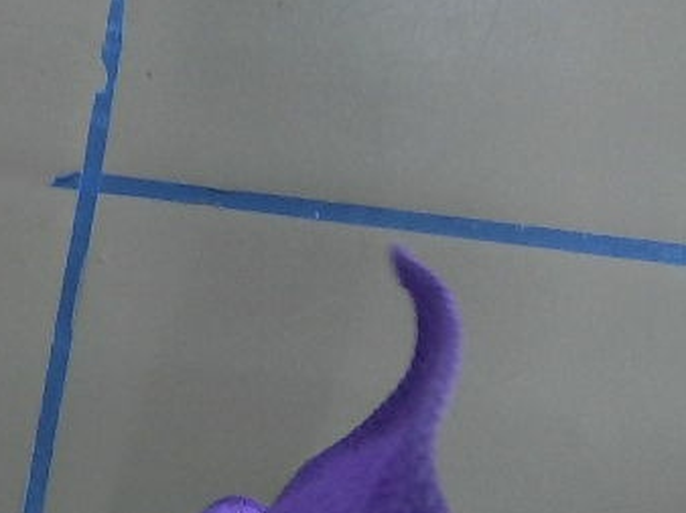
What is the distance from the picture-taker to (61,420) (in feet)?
1.44

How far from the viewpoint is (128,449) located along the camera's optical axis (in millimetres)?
436

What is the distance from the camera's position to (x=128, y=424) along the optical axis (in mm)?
438

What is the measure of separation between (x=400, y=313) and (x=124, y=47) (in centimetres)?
19.0

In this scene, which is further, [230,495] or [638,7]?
[638,7]

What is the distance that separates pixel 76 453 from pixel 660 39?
34.5 centimetres

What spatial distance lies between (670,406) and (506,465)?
81 millimetres

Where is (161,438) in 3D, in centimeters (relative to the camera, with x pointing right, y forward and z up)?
(-8.6, 43.8, -8.6)

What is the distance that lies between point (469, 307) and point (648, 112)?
12.8 cm

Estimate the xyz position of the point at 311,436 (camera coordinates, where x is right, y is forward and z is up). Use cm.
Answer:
(-1.5, 44.0, -8.5)

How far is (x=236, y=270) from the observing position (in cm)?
45.0

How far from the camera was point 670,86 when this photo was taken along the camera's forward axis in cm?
46.8

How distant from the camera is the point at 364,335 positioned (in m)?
0.45

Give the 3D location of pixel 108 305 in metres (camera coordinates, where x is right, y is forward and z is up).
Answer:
(-0.113, 0.446, -0.024)

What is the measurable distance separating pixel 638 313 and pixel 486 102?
4.86 inches

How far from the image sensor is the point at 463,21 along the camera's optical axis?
47.0 cm

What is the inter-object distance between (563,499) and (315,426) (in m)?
0.12

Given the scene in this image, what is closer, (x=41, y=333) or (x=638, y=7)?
(x=41, y=333)

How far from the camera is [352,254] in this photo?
45.2 cm

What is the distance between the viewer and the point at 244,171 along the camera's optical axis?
1.498ft
